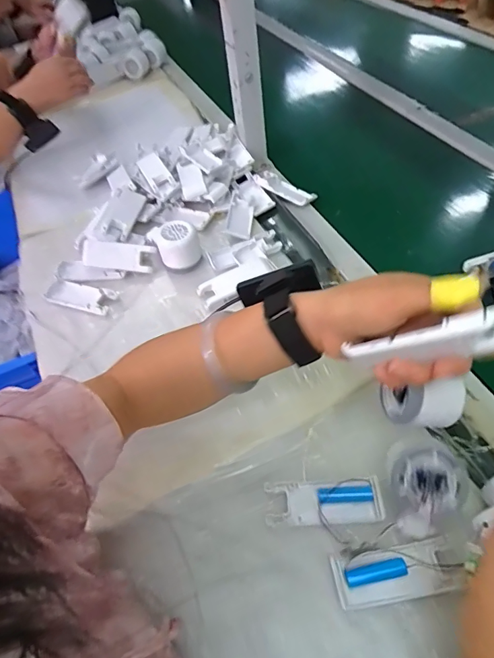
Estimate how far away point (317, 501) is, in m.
0.394
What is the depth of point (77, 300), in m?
0.602
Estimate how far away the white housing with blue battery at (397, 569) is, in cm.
36.0
